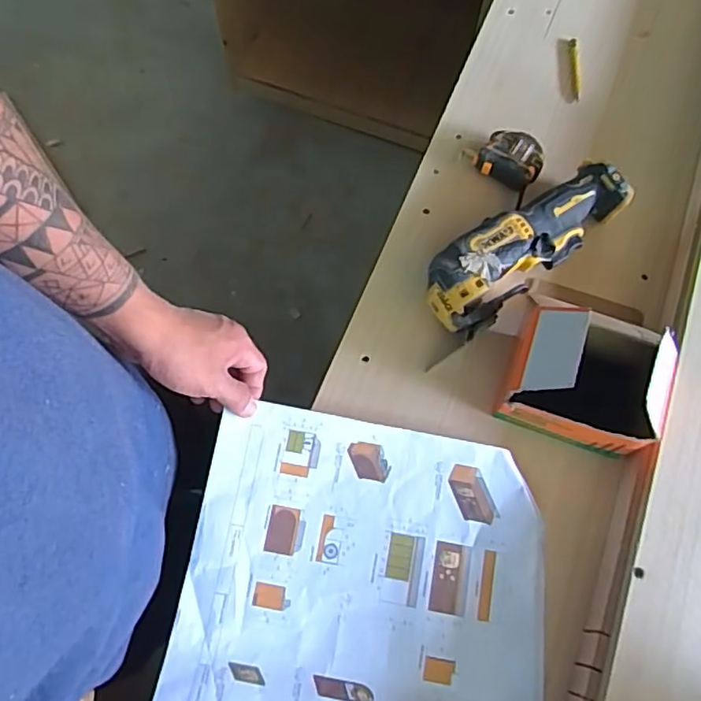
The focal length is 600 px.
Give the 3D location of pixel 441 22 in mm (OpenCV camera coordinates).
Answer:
(234, -842, 1544)

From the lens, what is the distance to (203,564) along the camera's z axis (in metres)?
0.526

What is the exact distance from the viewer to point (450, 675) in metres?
0.507

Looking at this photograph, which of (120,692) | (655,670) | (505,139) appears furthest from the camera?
(505,139)

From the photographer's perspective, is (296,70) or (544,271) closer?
(544,271)

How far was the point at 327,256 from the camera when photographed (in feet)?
4.817

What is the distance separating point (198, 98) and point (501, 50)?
110.8 centimetres

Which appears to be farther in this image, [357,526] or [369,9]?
[369,9]

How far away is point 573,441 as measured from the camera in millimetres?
566

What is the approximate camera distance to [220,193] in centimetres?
157.5

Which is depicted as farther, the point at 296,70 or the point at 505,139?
the point at 296,70

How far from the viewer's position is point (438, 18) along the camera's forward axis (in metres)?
1.551

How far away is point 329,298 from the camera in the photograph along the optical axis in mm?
1407

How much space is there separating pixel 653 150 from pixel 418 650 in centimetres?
63.6

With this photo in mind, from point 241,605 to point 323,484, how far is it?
0.124m

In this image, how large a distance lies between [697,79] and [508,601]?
69.4cm

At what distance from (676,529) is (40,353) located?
0.503m

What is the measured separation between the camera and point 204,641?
0.510 meters

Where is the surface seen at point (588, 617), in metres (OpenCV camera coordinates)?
(0.206, 0.231, 0.519)

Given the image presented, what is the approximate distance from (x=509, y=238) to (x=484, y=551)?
0.301 m

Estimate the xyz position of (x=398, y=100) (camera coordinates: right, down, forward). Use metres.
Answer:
(0.127, -0.655, 1.574)

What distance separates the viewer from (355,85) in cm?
160.3

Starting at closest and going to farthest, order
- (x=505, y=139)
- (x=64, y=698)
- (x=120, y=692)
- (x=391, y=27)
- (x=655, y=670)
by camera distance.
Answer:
(x=64, y=698), (x=655, y=670), (x=120, y=692), (x=505, y=139), (x=391, y=27)
